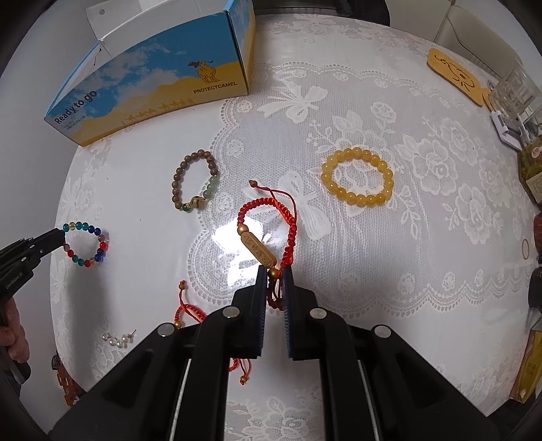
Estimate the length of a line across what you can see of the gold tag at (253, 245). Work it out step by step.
Real size ≈ 3.0 cm
Opposite edges: (241, 233), (274, 266)
Size in pixels = √((274 - 241)² + (266 - 233)²) = 47 px
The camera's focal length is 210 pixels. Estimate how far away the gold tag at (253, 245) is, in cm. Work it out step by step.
Depth = focal length × real size / size in pixels = 210 × 3.0 / 47 = 13.4 cm
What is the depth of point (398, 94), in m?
0.205
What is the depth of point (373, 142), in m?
0.191
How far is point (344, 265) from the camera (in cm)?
16.8
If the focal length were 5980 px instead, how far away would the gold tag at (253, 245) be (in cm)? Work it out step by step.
Depth = focal length × real size / size in pixels = 5980 × 3.0 / 47 = 381.7 cm
